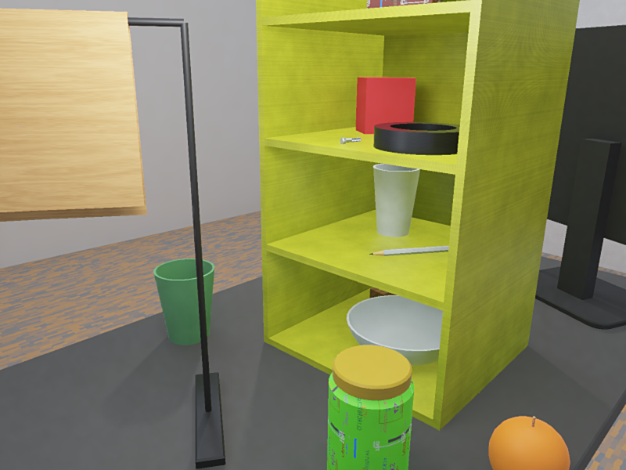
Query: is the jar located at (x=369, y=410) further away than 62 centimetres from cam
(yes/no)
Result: no
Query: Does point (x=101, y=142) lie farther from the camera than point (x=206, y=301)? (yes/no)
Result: no
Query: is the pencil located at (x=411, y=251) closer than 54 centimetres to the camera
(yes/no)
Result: no
